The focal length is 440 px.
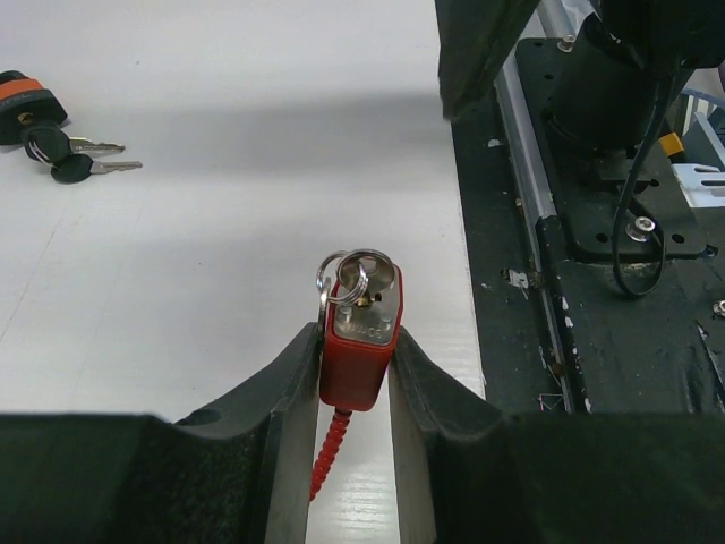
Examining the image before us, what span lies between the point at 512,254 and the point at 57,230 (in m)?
0.267

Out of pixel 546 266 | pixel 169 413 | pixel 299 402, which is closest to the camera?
pixel 299 402

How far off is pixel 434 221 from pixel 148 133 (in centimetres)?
20.3

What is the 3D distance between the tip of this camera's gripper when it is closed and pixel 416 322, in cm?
7.5

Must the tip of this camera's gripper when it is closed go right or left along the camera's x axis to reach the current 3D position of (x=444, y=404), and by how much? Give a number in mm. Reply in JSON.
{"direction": "right", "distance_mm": 19}

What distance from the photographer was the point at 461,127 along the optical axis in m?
0.317

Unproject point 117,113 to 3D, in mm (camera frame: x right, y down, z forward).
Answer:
(-176, -117, 310)

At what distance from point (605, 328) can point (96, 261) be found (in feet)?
0.885

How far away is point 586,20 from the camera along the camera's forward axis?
236mm

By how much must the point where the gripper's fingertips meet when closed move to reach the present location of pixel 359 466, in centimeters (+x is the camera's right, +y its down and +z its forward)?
(0.2, 6.0, 3.5)

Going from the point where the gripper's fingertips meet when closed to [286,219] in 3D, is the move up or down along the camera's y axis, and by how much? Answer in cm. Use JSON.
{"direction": "up", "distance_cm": 5.3}

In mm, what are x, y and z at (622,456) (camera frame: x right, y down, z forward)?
(19, 13, 33)

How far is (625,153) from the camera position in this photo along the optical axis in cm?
25.9

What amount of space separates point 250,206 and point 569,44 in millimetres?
263

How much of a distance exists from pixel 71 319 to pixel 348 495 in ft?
0.540

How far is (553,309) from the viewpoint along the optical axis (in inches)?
9.07

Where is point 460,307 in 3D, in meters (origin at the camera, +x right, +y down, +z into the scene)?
(0.048, 0.015, 0.223)

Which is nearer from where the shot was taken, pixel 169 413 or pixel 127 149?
pixel 169 413

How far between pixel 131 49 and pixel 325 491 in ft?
1.197

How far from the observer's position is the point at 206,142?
29.2 centimetres

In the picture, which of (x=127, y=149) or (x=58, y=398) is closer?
(x=58, y=398)

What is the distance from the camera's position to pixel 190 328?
0.220 metres

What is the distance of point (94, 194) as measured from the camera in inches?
10.58

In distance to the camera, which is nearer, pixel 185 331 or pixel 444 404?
pixel 444 404

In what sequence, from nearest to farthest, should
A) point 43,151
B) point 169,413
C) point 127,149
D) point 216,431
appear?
point 216,431 → point 169,413 → point 43,151 → point 127,149

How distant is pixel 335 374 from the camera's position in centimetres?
11.6

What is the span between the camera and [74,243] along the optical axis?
0.818 ft
